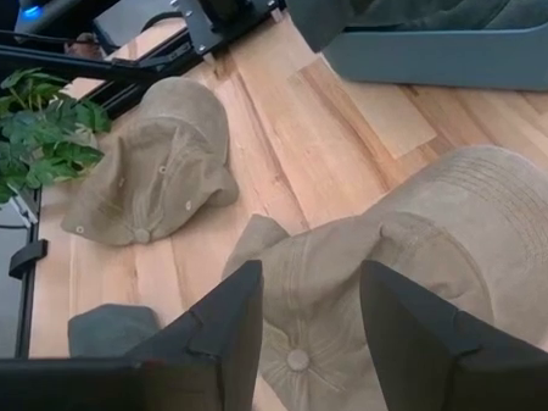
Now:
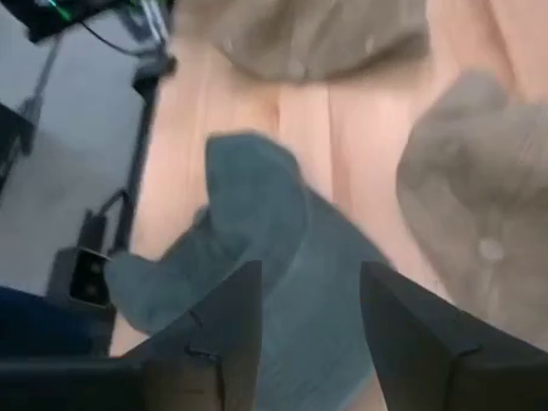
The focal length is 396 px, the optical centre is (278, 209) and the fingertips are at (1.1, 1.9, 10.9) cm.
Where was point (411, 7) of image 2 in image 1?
[207, 173]
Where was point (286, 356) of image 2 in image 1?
out of view
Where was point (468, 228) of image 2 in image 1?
[281, 344]
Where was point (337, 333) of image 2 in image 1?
out of view
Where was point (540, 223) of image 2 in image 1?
[330, 325]
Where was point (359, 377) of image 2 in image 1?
out of view
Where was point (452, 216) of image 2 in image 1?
[269, 339]
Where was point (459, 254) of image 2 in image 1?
[279, 368]
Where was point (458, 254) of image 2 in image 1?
[278, 368]
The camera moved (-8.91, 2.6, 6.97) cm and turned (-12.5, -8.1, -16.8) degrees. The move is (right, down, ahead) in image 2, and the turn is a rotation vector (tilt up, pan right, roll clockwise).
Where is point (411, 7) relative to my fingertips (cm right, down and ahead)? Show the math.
Match in image 1: (207, 173)
Lens distortion: small
Without the rotation = (207, 173) rotated by (12.5, 8.1, 16.8) degrees = (288, 73)
Shift in x = 288 - 411 = -123 px
Pixels from centre = 288 - 278 = 10 px
Depth = (focal length · move right - pixels from centre · move ahead) / shift = (396 · (-8.91) - 10 · 6.97) / (-123) = (-3528.36 - 69.7) / (-123) = -3598.06 / (-123) = 29.3 cm
Right of the camera ≈ 9.9 cm
Down from the camera ≈ -15.1 cm
Offset = (right, down, depth) - fingertips = (9.9, -15.1, 29.3) - (1.1, 1.9, 10.9) = (8.8, -17.0, 18.4) cm
Between the fingers? no
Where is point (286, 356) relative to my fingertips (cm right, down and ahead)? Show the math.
Match in image 1: out of view, so can't triangulate
Depth ≈ 22.3 cm
Right of the camera = (x - centre x) · depth / focal length = (286 - 278) · 22.3 / 396 = 0.5 cm
Down from the camera = (y - centre y) · depth / focal length = (356 - 209) · 22.3 / 396 = 8.3 cm
Offset = (right, down, depth) - fingertips = (0.5, 8.3, 22.3) - (1.1, 1.9, 10.9) = (-0.6, 6.4, 11.4) cm
Between the fingers? no
